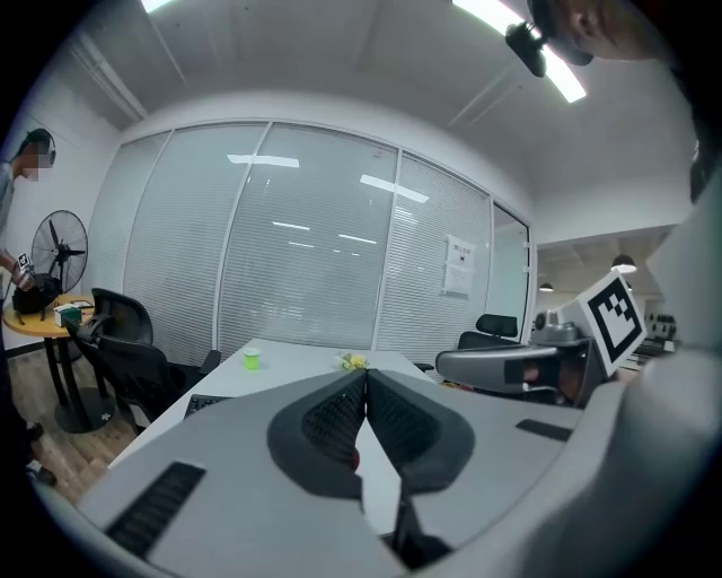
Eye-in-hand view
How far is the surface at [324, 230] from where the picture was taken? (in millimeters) About 1025 mm from the camera.
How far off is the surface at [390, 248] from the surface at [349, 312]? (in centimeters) About 50.6 cm.
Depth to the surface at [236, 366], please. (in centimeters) Approximately 58.0 cm.
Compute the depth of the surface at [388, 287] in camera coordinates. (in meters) Somewhere near 1.131 m.
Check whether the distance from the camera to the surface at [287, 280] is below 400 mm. no
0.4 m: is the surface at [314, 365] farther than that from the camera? yes
